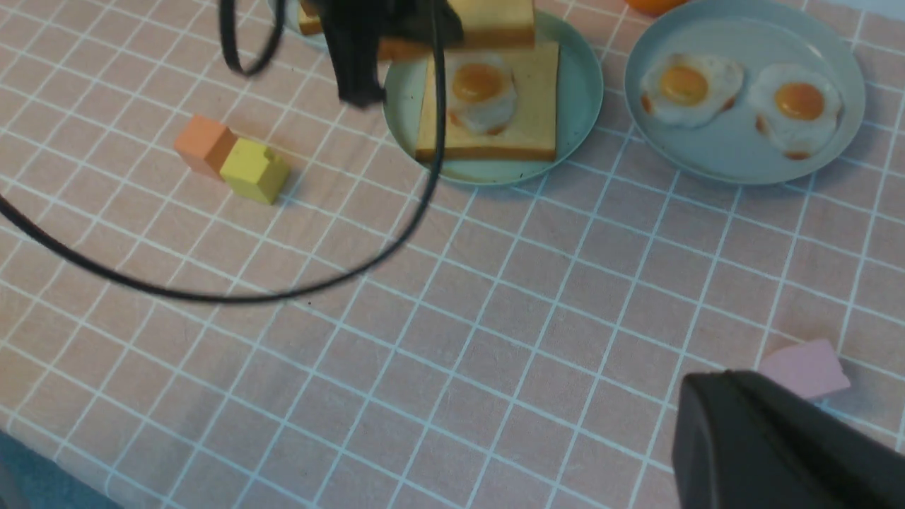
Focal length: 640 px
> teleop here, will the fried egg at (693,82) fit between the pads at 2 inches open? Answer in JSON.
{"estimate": false}
